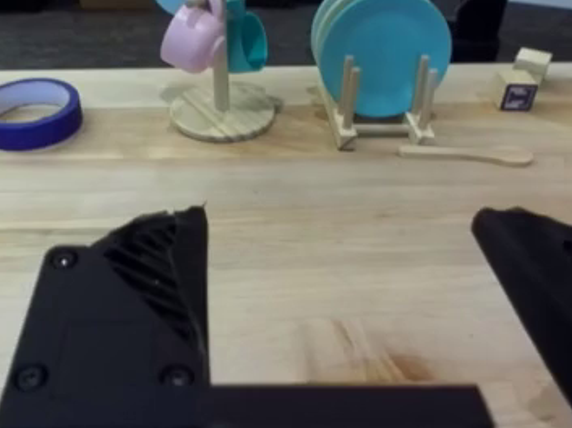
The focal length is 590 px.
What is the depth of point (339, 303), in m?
0.385
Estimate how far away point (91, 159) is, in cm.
52.2
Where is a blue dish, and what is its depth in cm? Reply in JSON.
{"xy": [388, 28], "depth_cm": 51.3}
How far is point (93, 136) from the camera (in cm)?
55.2
